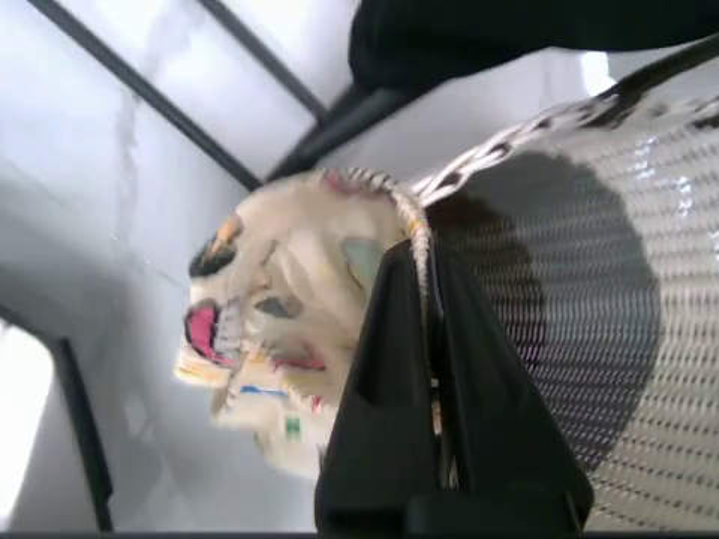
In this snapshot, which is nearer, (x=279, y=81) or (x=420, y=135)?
(x=279, y=81)

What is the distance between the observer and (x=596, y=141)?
433 millimetres

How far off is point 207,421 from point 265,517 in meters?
0.151

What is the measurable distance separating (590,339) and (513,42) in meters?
0.479

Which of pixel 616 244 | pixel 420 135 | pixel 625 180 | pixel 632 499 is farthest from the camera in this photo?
pixel 420 135

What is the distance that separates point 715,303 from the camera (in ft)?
1.672

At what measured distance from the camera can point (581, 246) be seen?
1.891ft

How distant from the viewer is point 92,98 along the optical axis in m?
0.553

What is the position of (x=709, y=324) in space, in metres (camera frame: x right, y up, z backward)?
(0.386, -0.060, -0.516)

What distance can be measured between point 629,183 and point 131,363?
573 mm

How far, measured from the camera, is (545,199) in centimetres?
54.8

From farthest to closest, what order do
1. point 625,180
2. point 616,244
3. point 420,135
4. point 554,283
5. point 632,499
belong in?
point 420,135, point 554,283, point 616,244, point 625,180, point 632,499

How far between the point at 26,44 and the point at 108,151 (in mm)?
132

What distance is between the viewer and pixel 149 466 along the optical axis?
56.6 centimetres

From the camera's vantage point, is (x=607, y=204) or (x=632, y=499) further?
(x=607, y=204)

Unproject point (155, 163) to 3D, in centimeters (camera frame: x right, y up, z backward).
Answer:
(-24.0, 12.5, -58.0)

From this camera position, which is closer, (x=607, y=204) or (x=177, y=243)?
(x=607, y=204)

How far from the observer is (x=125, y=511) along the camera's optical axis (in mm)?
554

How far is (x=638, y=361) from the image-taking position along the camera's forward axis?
1.800 feet

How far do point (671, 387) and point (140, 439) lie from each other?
1.936ft

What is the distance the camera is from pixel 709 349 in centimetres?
50.5

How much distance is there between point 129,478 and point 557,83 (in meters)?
0.941

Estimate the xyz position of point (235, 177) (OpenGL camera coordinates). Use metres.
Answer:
(-0.156, 0.117, -0.621)
